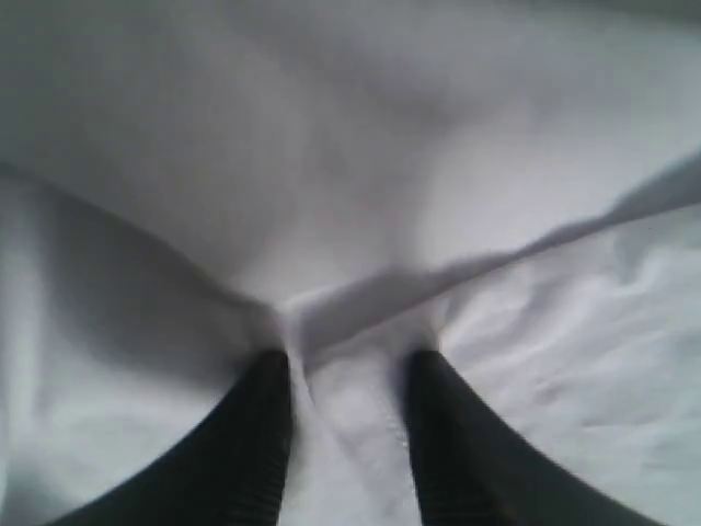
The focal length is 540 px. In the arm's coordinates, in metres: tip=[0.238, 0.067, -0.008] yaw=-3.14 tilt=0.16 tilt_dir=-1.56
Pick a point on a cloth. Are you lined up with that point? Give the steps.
Cloth: at (362, 164)
Going straight down, the gripper lands at: (346, 386)
Gap right in the picture ≈ 0.002 m
Gap up in the picture ≈ 0.049 m
Picture right, in the arm's axes = (cos(yaw), sin(yaw)) = (cos(-3.14), sin(-3.14)) = (-1.000, -0.002)
Picture up, in the arm's axes = (-sin(yaw), cos(yaw)) = (0.002, -1.000)
Move = gap right · picture right + gap up · picture up = 0.002 · (-1.000, -0.002) + 0.049 · (0.002, -1.000) = (-0.002, -0.049) m
Target = tip + move = (0.238, 0.067) + (-0.002, -0.049) = (0.236, 0.018) m
Distance to move = √((-0.002)² + (-0.049)²) = 0.049 m
Lined up (within 0.02 m)? 0.049 ≥ 0.02, so no
